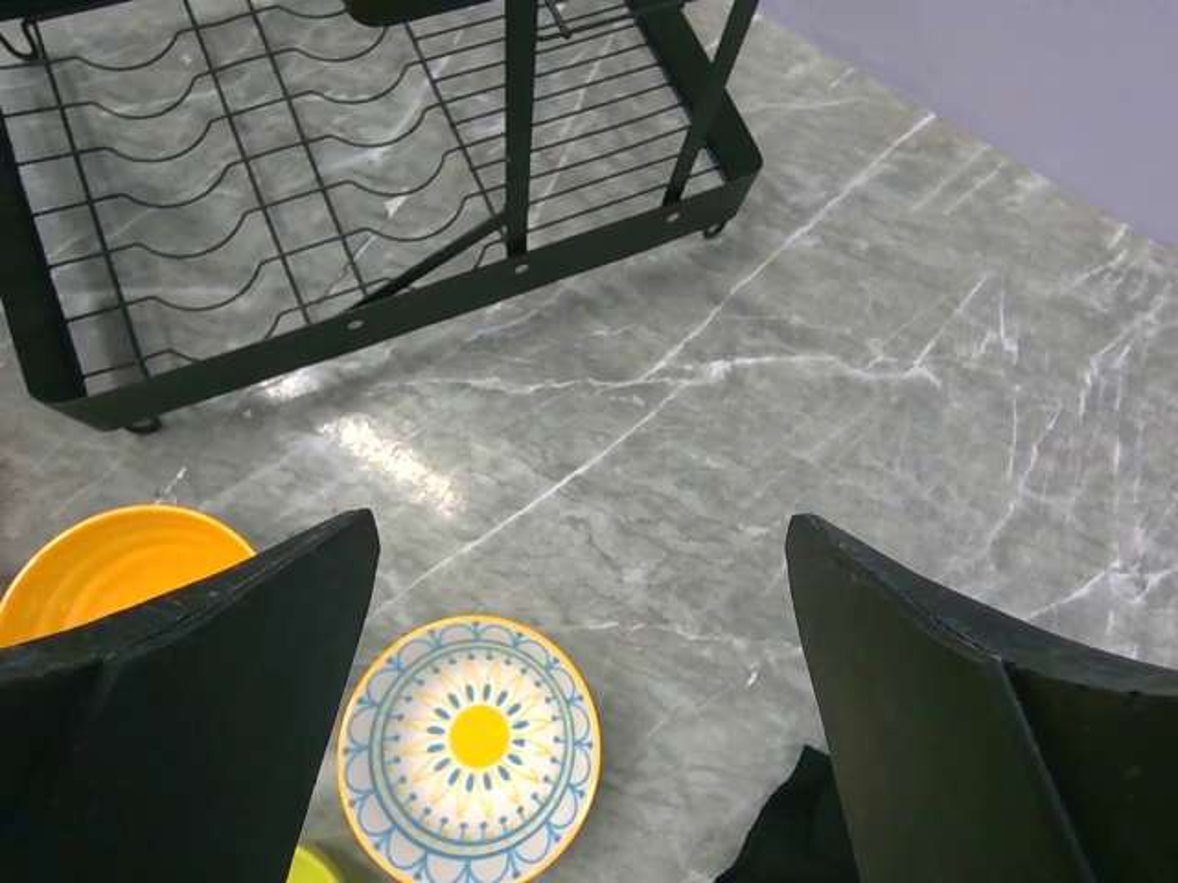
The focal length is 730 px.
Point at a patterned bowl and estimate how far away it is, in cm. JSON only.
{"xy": [472, 731], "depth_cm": 38.2}
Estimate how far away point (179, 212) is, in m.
0.449
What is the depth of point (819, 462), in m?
0.451
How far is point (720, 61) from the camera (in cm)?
32.9
